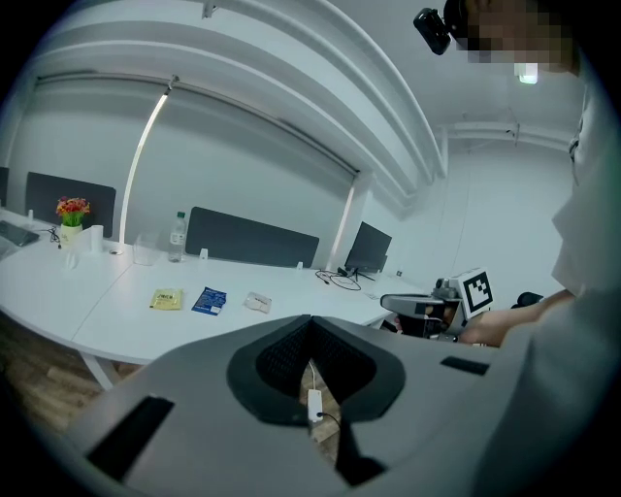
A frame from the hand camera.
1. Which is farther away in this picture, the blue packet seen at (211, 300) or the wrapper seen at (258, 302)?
wrapper
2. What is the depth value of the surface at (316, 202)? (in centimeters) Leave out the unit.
128.2
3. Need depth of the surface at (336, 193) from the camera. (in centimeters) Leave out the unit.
138.1
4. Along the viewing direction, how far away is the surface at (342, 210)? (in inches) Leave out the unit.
58.2
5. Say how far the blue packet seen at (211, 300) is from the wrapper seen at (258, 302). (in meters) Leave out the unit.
0.156
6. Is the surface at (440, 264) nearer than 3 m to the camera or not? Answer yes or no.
yes
